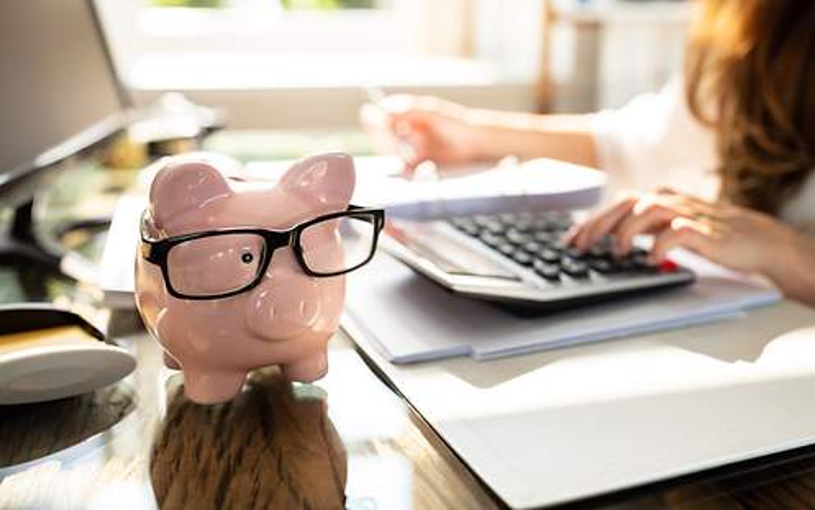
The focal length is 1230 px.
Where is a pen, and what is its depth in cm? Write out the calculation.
Pixel: (402, 138)
Endpoints: (369, 87), (427, 179)
Apparent size = √((427 - 369)² + (179 - 87)²) = 109 px
Physical size ≈ 10.3 cm
Distance = focal length × physical size / apparent size = 1230 × 10.3 / 109 = 116.2 cm
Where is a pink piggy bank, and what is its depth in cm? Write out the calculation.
Pixel: (248, 269)
Endpoints: (166, 361), (353, 164)
Apparent size = √((353 - 166)² + (361 - 164)²) = 272 px
Physical size ≈ 13.4 cm
Distance = focal length × physical size / apparent size = 1230 × 13.4 / 272 = 60.6 cm
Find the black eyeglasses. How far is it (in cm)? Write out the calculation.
Pixel: (256, 250)
Endpoints: (148, 261), (377, 236)
Apparent size = √((377 - 148)² + (261 - 236)²) = 230 px
Physical size ≈ 11.2 cm
Distance = focal length × physical size / apparent size = 1230 × 11.2 / 230 = 59.9 cm
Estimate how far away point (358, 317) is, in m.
0.737
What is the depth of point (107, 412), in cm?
64.3
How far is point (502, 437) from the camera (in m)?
0.599
